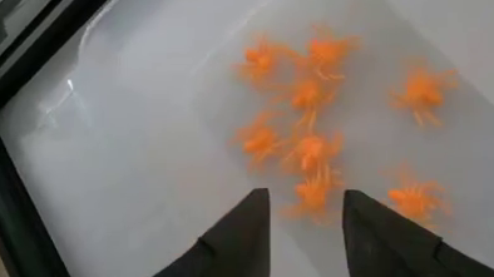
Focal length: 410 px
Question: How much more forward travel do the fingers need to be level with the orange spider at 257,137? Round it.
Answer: 10cm forward.

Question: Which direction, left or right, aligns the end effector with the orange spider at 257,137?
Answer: For the orange spider at 257,137, it's left.

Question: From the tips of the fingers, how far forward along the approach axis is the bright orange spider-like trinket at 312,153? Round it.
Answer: It's 8cm.

